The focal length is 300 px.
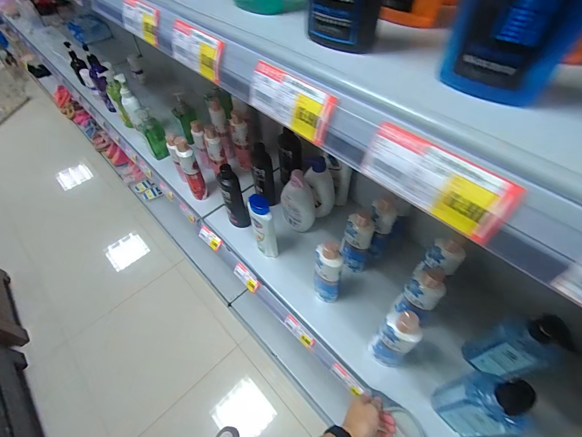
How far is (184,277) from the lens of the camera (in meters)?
1.751

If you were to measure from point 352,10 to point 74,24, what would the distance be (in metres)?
2.236

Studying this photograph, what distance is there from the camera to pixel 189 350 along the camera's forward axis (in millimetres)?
1599

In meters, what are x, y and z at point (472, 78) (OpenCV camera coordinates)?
(0.122, -0.095, 0.201)

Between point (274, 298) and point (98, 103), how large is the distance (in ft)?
4.089

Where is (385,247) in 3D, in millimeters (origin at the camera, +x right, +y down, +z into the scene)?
(257, 78, 813)

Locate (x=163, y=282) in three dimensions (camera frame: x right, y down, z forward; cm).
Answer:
(-74.0, 37.4, 173.0)

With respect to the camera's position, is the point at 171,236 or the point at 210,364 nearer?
the point at 210,364

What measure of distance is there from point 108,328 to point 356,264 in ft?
4.836

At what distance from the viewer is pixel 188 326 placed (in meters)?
1.669

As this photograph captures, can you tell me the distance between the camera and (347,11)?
23.2 cm

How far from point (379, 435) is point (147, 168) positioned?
1.054m

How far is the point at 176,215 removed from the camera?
1.678m

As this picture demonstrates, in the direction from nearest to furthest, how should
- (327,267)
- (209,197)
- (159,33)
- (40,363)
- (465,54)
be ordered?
(465,54), (159,33), (327,267), (209,197), (40,363)

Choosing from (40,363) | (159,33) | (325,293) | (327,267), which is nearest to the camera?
(159,33)

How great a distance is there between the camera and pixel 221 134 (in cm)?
100.2

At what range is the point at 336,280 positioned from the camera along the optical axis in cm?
65.6

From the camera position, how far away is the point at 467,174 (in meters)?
0.176

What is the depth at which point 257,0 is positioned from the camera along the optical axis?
0.994 ft

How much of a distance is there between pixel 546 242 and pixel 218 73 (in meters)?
0.299

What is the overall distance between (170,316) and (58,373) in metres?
0.528

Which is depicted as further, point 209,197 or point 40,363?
point 40,363
